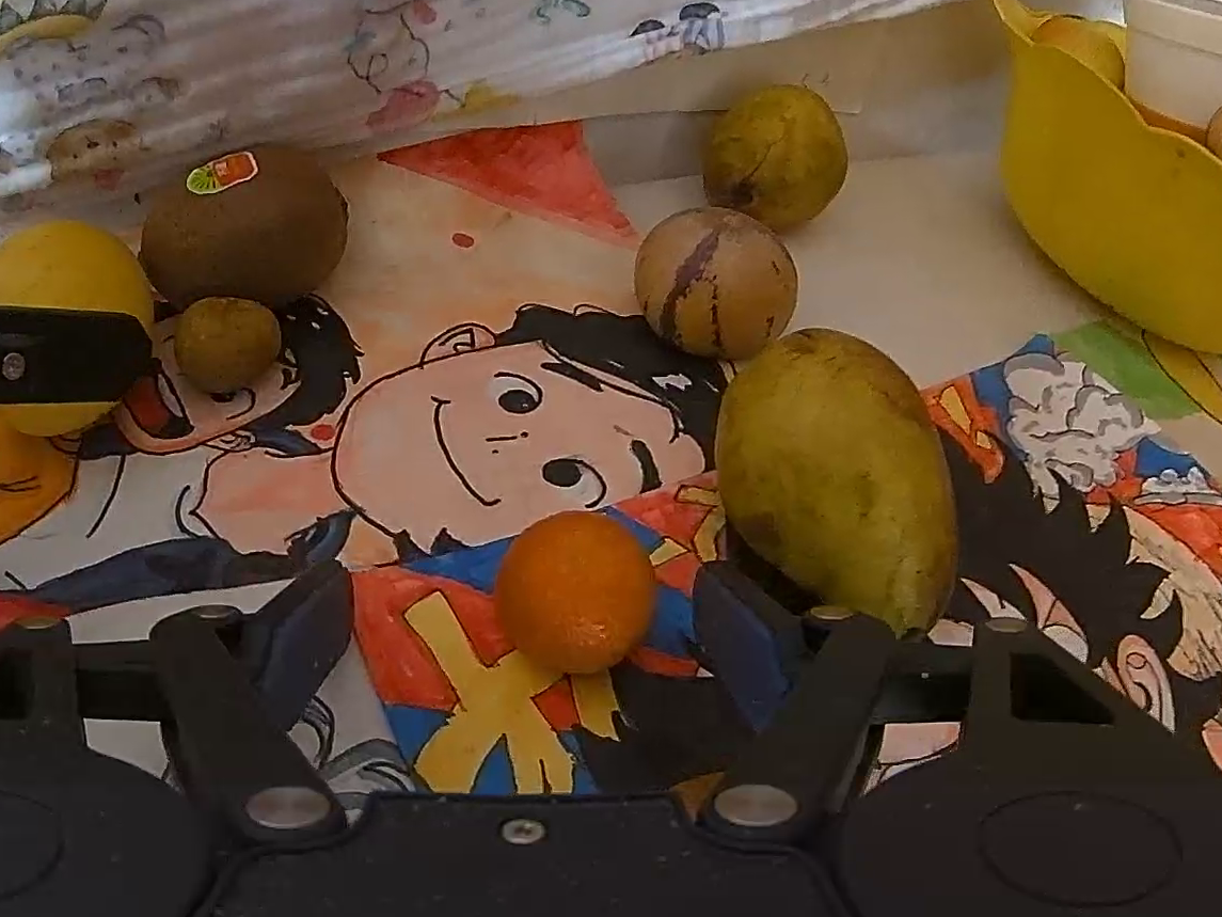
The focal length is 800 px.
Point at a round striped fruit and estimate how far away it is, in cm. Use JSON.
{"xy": [713, 278], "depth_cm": 21.9}
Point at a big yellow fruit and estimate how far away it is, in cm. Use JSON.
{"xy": [831, 465], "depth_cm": 15.4}
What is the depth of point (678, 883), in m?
0.048
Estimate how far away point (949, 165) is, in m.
0.364
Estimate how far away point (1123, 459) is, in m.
0.212
